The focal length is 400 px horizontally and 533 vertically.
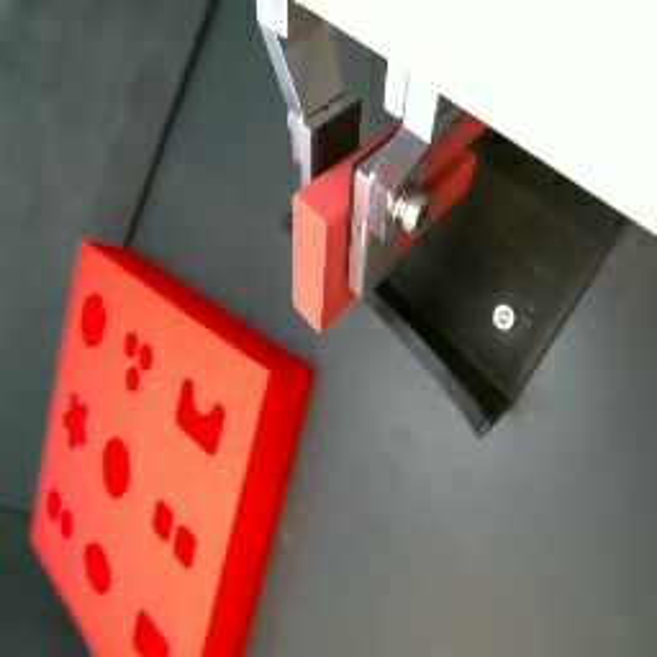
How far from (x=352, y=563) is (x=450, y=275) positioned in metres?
0.150

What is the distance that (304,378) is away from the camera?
0.893 feet

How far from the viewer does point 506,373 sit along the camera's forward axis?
209mm

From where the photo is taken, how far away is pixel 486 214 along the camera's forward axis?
0.709 ft

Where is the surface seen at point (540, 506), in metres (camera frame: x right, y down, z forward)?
(0.113, 0.068, 0.205)

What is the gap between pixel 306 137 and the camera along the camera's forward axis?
12.7 centimetres

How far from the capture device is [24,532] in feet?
1.506

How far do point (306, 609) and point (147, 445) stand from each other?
14.5cm

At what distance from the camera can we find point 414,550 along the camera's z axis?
0.785 feet

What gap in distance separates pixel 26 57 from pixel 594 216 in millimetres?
415

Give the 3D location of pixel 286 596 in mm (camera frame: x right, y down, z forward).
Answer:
(-25, 143, 287)

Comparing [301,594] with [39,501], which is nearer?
[301,594]

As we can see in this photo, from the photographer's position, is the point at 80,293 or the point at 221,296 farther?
the point at 80,293

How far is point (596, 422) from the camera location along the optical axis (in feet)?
0.634

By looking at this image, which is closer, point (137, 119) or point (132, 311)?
point (132, 311)

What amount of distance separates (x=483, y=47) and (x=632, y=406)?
0.176 meters

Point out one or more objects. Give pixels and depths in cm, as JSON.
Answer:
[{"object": "red bar", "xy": [322, 250], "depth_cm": 12.2}, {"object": "fixture", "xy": [514, 288], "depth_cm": 20.8}]

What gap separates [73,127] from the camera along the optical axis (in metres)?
0.349
